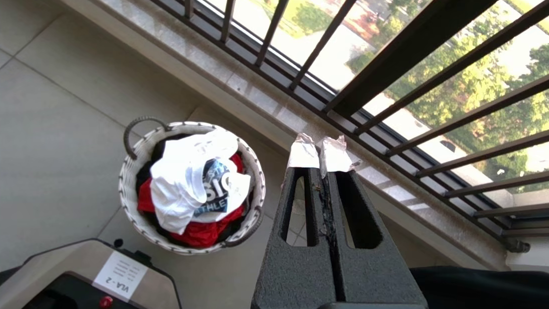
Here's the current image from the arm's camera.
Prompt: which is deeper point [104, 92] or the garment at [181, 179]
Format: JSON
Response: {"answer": "point [104, 92]"}

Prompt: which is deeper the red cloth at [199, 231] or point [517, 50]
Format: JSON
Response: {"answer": "red cloth at [199, 231]"}

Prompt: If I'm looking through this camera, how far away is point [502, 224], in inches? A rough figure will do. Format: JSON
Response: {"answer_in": 37}

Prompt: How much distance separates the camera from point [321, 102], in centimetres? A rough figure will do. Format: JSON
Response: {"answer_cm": 87}

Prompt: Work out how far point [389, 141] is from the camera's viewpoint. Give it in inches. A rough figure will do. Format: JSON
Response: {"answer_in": 36}

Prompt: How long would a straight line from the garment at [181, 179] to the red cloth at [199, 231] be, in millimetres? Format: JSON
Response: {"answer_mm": 139}

